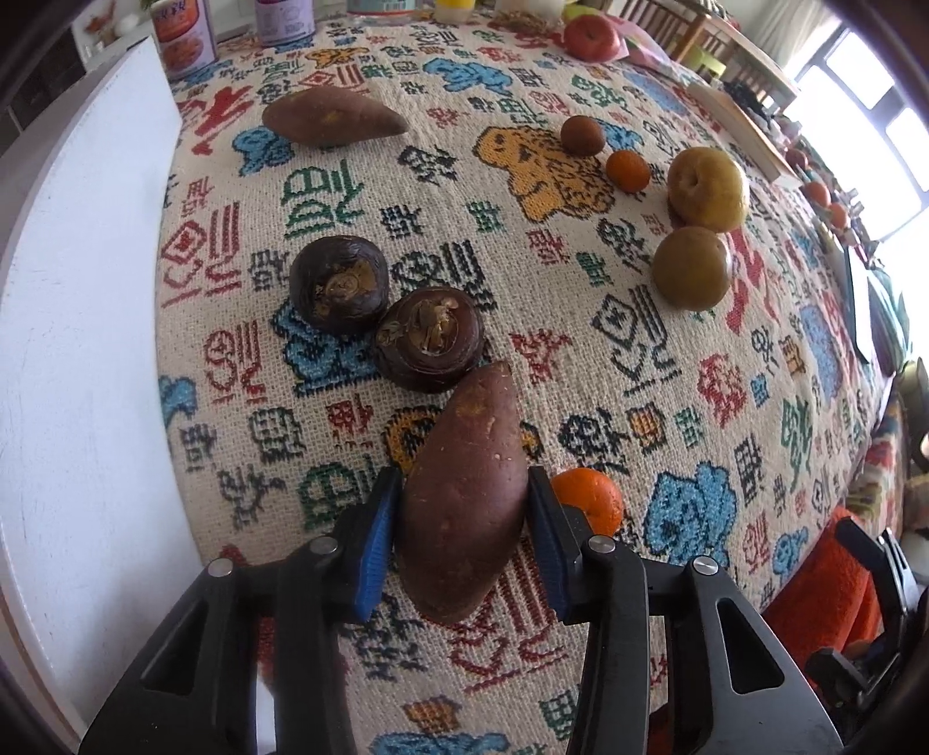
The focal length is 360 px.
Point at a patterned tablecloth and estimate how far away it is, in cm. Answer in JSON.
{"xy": [638, 348], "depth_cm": 16.6}
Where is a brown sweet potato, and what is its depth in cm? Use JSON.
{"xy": [464, 499], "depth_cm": 9.8}
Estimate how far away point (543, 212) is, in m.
0.179
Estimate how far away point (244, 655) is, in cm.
4.8
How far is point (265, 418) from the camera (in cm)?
13.0
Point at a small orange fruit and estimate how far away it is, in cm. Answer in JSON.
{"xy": [627, 170], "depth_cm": 18.4}
